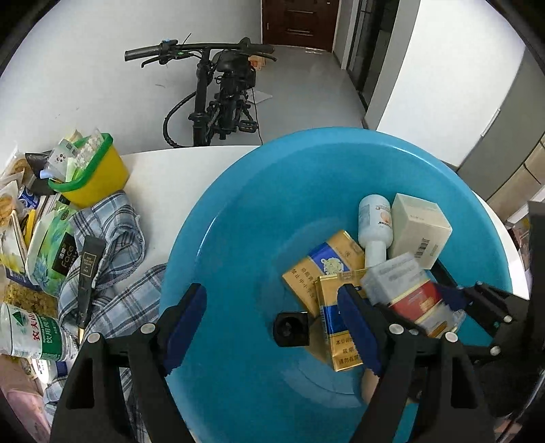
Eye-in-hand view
<question>The spot at pixel 362,161 or the spot at pixel 200,389, which one's closer? Reply in plain English.</question>
<answer>The spot at pixel 200,389, I think.</answer>
<question>I want to know how far the spot at pixel 449,251 is from the camera. Reply in plain English.</question>
<answer>Approximately 19.2 cm.</answer>
<question>Report the depth value at the spot at pixel 194,359. Reply in plain English.</question>
<answer>The spot at pixel 194,359 sits about 10.6 cm away.</answer>
<question>Tell me the distance from the camera to the spot at pixel 343,342. Reply in plain English.</question>
<answer>15.0 cm, roughly.</answer>
<question>The spot at pixel 250,153 is how far from the camera? Reply in plain English.</question>
<answer>It's roughly 16.5 cm from the lens.</answer>
<question>Estimate the distance between the camera and the spot at pixel 254,166. Reply in plain English.</question>
<answer>The spot at pixel 254,166 sits about 16.0 cm away.</answer>
